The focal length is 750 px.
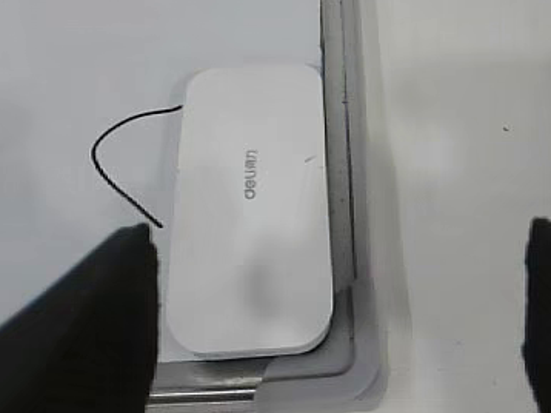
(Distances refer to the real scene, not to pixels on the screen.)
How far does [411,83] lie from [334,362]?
149 millimetres

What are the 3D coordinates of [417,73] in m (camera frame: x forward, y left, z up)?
(0.373, -0.072, 0.067)

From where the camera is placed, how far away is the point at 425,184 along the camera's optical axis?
34.4cm

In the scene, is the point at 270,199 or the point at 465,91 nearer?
the point at 270,199

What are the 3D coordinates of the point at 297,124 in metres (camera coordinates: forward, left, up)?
(0.317, -0.009, 0.035)

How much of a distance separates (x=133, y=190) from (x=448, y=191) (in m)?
0.143

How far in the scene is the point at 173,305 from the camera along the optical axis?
289 millimetres

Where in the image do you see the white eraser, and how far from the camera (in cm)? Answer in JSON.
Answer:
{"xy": [253, 210], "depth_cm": 29.9}

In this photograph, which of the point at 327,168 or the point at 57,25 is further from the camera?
the point at 57,25

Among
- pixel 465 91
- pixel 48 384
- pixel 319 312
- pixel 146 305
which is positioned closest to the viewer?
pixel 48 384

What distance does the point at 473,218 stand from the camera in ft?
1.096

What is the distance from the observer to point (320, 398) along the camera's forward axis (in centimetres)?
28.6

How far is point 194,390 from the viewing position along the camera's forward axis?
29.9 centimetres

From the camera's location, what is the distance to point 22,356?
0.086 meters

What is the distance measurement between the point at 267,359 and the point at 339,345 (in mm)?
28

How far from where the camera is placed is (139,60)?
0.384 meters

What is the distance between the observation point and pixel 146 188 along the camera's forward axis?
348mm

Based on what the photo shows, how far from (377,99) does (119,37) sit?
0.138 metres
